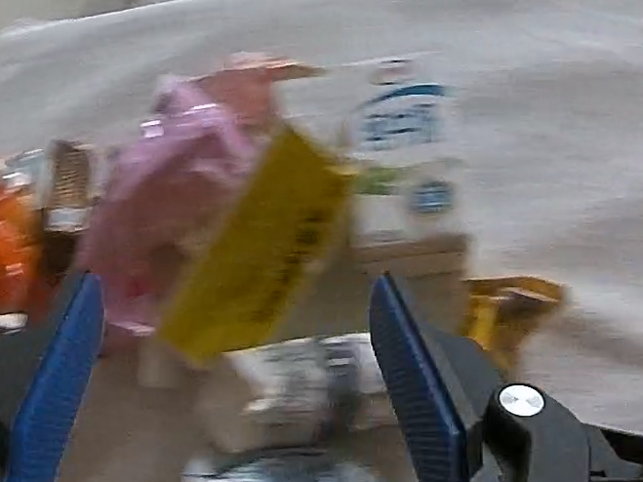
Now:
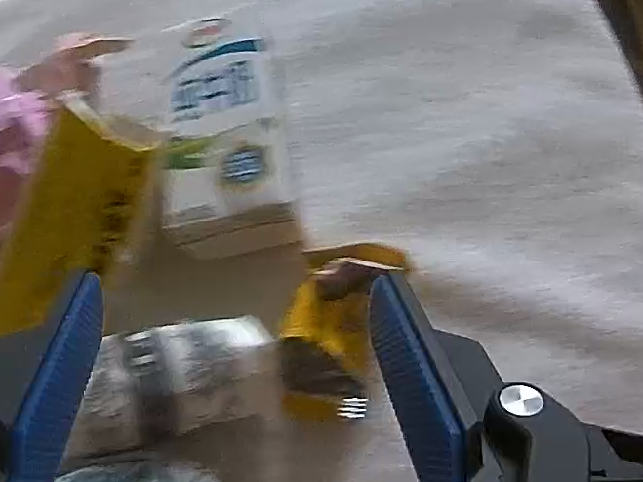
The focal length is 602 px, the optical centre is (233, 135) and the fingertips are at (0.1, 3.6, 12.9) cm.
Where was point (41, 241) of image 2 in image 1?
[240, 247]
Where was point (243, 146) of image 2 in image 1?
[431, 181]
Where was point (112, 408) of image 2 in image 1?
[310, 404]
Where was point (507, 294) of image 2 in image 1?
[630, 332]
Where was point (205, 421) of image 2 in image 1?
[378, 421]
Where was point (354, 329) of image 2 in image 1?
[515, 350]
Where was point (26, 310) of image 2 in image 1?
[209, 309]
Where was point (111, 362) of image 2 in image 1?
[308, 362]
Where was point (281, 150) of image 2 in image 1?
[465, 188]
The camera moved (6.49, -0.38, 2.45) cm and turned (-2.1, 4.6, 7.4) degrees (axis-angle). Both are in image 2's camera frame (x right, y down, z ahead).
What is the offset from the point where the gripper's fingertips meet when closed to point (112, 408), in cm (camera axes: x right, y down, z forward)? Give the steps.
Match in image 1: (310, 404)
Lens distortion: too large to triangulate
Depth ≈ 19.5 cm
Right of the camera ≈ -4.3 cm
Down from the camera ≈ 9.7 cm
Offset = (right, down, depth) - fingertips = (-4.3, 9.7, 19.5) - (0.1, 3.6, 12.9) = (-4.4, 6.1, 6.6) cm
Would the fingertips close on that exact spot? no
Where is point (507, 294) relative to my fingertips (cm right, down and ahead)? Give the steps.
Match in image 1: (630, 332)
Lens distortion: too large to triangulate
Depth ≈ 21.5 cm
Right of the camera ≈ 10.9 cm
Down from the camera ≈ 6.3 cm
Offset = (right, down, depth) - fingertips = (10.9, 6.3, 21.5) - (0.1, 3.6, 12.9) = (10.8, 2.7, 8.6) cm
Would the fingertips close on that exact spot? no
